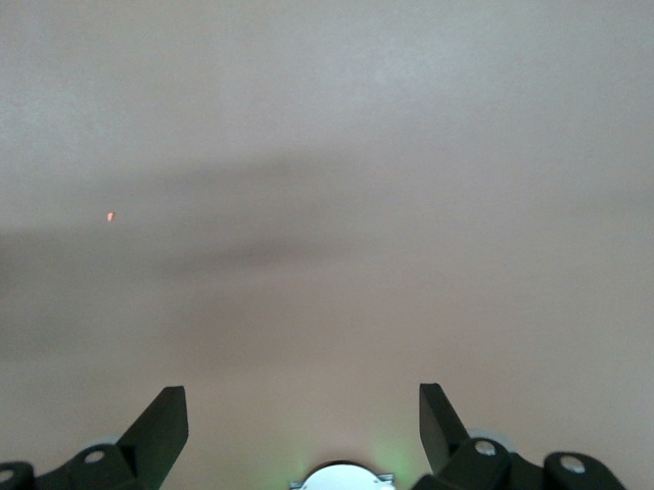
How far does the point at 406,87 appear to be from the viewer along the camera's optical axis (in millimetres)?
486

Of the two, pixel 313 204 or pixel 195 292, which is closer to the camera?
pixel 313 204

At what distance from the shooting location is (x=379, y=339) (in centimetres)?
60.1

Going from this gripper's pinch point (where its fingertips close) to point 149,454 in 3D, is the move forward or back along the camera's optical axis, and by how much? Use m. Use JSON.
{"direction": "back", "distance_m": 0.045}

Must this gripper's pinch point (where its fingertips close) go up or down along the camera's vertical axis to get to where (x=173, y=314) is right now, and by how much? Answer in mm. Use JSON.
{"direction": "down", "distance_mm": 42}

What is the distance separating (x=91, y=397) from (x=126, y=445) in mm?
645

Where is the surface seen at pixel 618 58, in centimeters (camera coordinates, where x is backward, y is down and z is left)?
(-47.4, -22.8, -35.0)

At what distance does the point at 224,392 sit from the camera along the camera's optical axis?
63.2 centimetres

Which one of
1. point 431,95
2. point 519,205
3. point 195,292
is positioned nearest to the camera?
point 431,95

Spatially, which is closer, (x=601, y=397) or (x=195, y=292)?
(x=195, y=292)

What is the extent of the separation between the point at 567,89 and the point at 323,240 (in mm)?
362

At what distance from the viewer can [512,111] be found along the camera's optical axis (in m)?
0.494

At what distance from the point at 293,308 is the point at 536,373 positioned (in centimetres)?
39.7

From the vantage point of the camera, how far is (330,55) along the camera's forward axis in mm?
474

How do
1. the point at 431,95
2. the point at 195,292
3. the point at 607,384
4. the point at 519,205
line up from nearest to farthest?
the point at 431,95, the point at 519,205, the point at 195,292, the point at 607,384

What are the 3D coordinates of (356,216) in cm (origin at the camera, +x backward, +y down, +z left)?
(-53.9, -4.0, -3.6)

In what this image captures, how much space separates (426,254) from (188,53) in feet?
1.315

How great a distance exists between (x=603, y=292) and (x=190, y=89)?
0.637 meters

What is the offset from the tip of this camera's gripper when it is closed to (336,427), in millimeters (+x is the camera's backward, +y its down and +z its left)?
(-492, 241, -23)

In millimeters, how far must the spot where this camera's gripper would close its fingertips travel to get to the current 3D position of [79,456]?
83

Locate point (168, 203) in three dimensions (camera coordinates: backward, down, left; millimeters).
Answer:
(-534, -58, 219)

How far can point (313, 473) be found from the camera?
2.255 ft

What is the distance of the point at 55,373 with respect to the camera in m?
0.621

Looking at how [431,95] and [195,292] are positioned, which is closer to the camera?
[431,95]

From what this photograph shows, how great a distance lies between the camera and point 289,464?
2.238ft

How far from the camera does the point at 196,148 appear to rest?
1.673 ft

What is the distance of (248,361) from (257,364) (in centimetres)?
1.4
